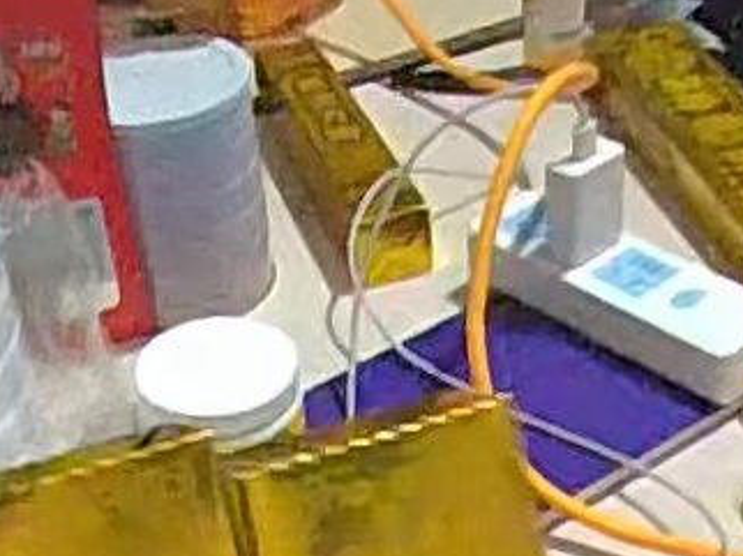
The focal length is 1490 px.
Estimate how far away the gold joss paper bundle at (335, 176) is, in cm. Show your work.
Endpoints: (270, 43), (397, 282)
Real size ~ 16.4 cm
Size in the image = sqrt((397 - 270)**2 + (282 - 43)**2) = 271 px
Depth = focal length * real size / size in the image = 1490 * 16.4 / 271 = 90.2 cm
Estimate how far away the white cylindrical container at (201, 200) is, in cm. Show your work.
Endpoints: (175, 42), (212, 316)
Real size ~ 14.9 cm
Size in the image = sqrt((212 - 175)**2 + (316 - 42)**2) = 276 px
Depth = focal length * real size / size in the image = 1490 * 14.9 / 276 = 80.4 cm
